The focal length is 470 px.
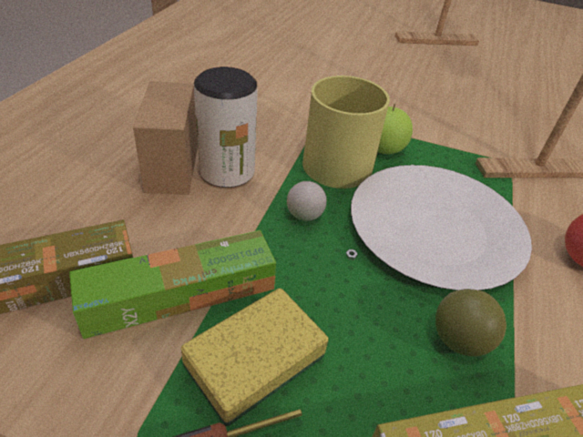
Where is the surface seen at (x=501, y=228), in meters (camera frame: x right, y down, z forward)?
(0.233, 0.011, 0.525)

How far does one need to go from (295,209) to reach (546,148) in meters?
0.343

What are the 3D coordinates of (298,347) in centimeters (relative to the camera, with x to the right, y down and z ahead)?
(0.5, 10.2, 37.4)

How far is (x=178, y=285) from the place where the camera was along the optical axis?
1.299 feet

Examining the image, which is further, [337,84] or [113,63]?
[113,63]

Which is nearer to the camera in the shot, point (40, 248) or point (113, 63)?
point (40, 248)

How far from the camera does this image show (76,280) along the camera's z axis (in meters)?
0.391

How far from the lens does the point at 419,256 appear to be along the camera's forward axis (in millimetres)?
492

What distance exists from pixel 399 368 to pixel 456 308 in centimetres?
7.0

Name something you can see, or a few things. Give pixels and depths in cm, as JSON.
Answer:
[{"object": "ball", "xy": [470, 322], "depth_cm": 38.0}, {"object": "mug", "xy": [343, 134], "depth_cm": 51.7}, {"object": "sponge", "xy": [252, 354], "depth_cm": 36.6}, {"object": "box", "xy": [167, 137], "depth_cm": 48.5}]

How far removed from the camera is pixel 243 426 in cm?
34.3

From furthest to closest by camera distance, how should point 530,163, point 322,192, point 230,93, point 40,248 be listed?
point 530,163 > point 322,192 > point 230,93 > point 40,248

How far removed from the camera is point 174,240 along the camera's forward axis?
0.486m

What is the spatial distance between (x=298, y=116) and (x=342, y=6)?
0.471m

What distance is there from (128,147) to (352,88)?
0.940ft

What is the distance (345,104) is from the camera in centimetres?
58.7

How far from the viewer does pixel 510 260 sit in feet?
1.590

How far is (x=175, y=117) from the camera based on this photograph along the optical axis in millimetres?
493
